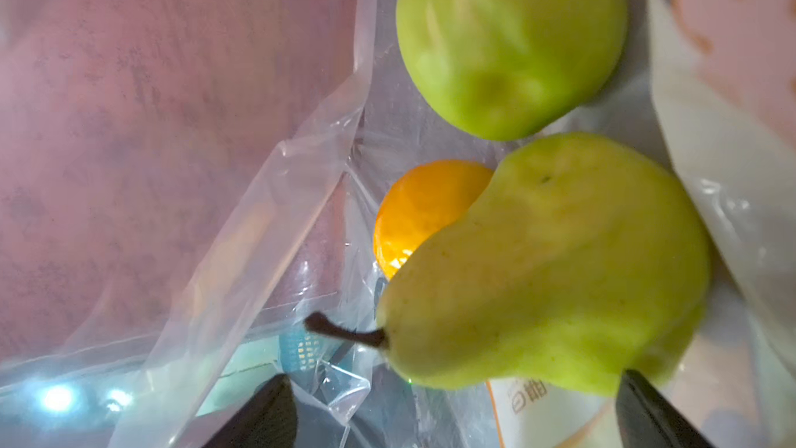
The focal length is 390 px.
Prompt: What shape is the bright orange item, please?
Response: It appears round.

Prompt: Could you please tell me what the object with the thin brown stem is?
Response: It is a pear.

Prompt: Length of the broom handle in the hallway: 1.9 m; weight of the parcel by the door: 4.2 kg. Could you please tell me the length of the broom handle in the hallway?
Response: The broom handle in the hallway is 1.9 m long.

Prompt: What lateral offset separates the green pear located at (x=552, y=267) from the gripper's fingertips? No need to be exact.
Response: Right by 3cm

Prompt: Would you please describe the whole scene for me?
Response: Some fruit, including a yellow-green pear and a bright orange fruit, is gathered among clear and whitish plastic. A mottled pinkish surface is visible to the left, and dark gripper tips appear along the bottom edge.

